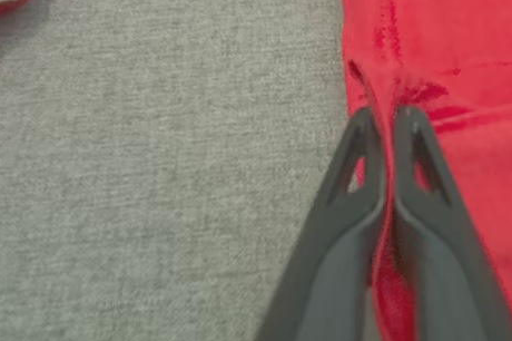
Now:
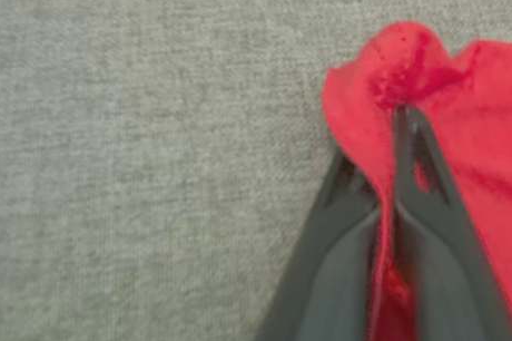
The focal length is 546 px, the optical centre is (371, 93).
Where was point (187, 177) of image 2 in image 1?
out of view
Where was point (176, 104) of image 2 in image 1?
out of view
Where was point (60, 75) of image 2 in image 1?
out of view
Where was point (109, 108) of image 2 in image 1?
out of view
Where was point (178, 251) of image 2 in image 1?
out of view
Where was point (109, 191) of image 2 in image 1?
out of view
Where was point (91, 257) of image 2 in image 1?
out of view
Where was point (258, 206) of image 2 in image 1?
out of view
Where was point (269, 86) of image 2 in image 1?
out of view
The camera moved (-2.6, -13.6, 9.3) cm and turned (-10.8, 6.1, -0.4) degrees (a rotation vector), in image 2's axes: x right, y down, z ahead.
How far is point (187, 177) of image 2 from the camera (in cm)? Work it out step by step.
Match in image 1: out of view, so can't triangulate
Depth ≈ 9.4 cm
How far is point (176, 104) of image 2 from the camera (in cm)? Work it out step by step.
Match in image 1: out of view, so can't triangulate
Depth ≈ 10.1 cm
